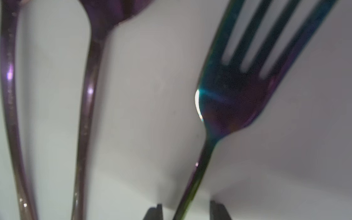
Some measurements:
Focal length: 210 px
(1) Distance from camera: which is greater, the spot at (59, 16) or the spot at (151, 202)?
Solution: The spot at (151, 202).
(2) So how far away from us is the iridescent fork at pixel (234, 100) in this picture, in centimetres? No need to be exact.
Solution: 7 cm.
(3) Work out how far the spot at (53, 114) is from the camera's viewpoint. In centimetres, please. No need to be exact.
Solution: 9 cm.
(4) Compare the spot at (19, 88) with the spot at (71, 174): which one is closer to the camera?
Solution: The spot at (19, 88).
(5) Looking at this photo, what's the depth of the spot at (16, 71), in centimetres? No need to be exact.
Solution: 8 cm.
(6) In this picture, how far from the camera is the spot at (192, 50), in centimetres? No need to be exact.
Solution: 7 cm.
(7) The spot at (16, 71) from the iridescent fork at pixel (234, 100), distance, in centimetres? No need to be exact.
Solution: 9 cm.
